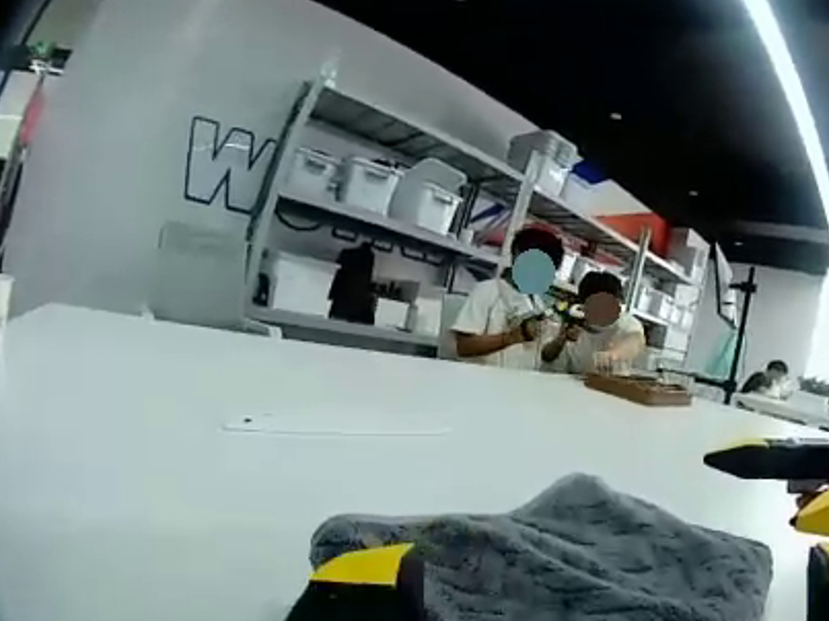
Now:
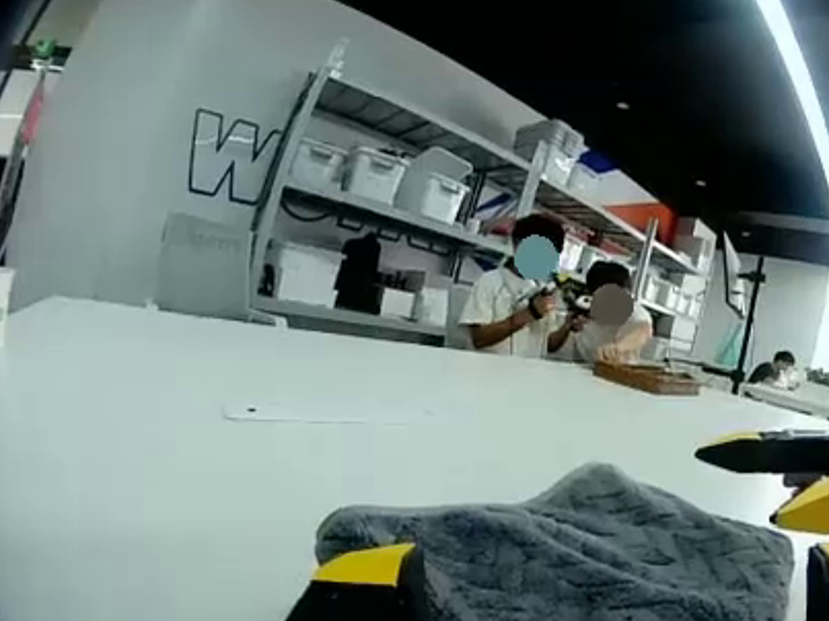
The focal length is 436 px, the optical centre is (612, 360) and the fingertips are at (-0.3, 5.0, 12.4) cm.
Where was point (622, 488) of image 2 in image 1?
[603, 499]
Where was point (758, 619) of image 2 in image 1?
out of view
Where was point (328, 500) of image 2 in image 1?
[321, 509]
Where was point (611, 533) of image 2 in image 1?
[591, 542]
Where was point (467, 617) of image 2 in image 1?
[450, 619]
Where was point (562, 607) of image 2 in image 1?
[540, 611]
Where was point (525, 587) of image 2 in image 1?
[505, 591]
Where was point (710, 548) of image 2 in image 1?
[687, 556]
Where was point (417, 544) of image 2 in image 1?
[414, 545]
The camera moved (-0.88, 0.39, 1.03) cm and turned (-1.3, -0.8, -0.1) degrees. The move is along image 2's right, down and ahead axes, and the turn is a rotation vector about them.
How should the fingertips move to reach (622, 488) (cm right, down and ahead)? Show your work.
Match in image 1: (603, 499)
Lens distortion: too large to triangulate
Depth ≈ 29.4 cm
Right of the camera ≈ 0.7 cm
Down from the camera ≈ 8.9 cm
From the fingertips = (right, down, depth) - fingertips = (0.7, 8.9, 29.4) - (-0.3, 5.0, 12.4) = (1.0, 3.9, 17.0) cm
Would closing now pinch that exact spot? no
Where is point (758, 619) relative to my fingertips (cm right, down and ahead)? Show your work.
Match in image 1: out of view, so can't triangulate
Depth ≈ 16.8 cm
Right of the camera ≈ 6.7 cm
Down from the camera ≈ 12.0 cm
From the fingertips = (right, down, depth) - fingertips = (6.7, 12.0, 16.8) - (-0.3, 5.0, 12.4) = (7.0, 7.0, 4.4) cm
Would closing now pinch that exact spot? no
